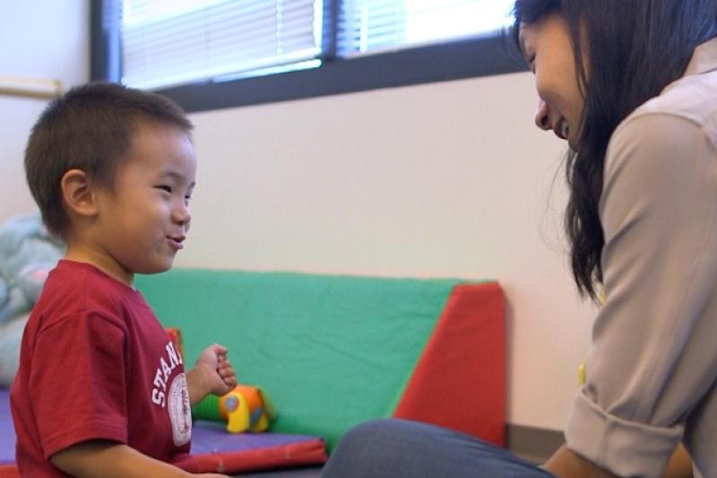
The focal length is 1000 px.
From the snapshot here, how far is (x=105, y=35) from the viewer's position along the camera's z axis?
342 centimetres

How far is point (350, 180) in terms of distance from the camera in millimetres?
2383

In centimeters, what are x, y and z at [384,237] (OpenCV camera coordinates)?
(6, 0, 229)

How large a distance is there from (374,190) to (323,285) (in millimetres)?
253

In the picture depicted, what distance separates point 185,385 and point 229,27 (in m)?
1.88

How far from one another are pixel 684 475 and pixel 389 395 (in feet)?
2.97

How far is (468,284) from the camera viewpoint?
6.52ft

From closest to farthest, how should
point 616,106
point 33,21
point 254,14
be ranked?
point 616,106, point 254,14, point 33,21

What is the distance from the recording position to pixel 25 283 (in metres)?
2.69

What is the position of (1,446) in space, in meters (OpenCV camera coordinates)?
(-0.66, 0.38, 1.84)

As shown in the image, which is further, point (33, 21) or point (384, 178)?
point (33, 21)

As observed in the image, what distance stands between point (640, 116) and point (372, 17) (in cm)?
171

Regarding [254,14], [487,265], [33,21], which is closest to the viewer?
[487,265]

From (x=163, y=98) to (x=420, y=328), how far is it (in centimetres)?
90

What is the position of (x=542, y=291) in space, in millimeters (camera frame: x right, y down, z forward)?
(363, 104, 1965)

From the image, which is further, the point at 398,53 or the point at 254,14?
the point at 254,14

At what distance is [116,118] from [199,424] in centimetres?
113

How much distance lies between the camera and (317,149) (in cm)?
248

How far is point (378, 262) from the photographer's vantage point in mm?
2291

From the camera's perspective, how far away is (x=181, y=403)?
3.93ft

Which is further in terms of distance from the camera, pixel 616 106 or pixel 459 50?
pixel 459 50

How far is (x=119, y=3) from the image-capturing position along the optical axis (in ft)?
11.1

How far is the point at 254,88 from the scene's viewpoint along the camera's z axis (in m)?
2.72
